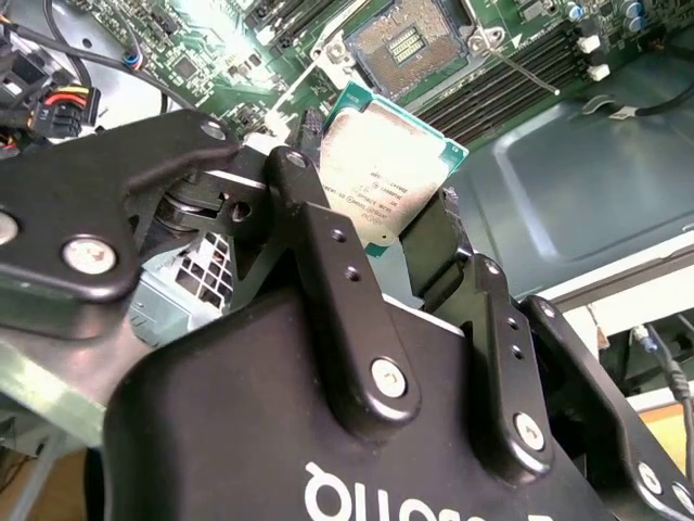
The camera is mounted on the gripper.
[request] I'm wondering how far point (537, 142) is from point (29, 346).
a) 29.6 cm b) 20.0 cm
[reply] a
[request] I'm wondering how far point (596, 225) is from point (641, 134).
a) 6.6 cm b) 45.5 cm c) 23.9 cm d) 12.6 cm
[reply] a
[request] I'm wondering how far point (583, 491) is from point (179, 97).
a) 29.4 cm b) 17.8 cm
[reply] a
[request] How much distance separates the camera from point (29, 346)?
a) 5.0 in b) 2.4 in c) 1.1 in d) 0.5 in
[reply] b
